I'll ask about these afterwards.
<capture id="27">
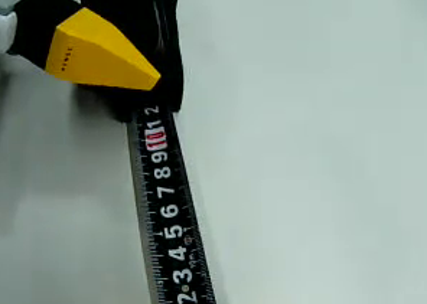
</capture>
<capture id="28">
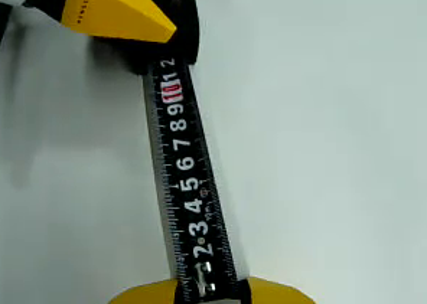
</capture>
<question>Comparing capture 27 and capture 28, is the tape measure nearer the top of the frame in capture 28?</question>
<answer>yes</answer>
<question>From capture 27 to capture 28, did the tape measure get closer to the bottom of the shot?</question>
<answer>no</answer>
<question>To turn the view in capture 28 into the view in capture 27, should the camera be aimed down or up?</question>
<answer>up</answer>
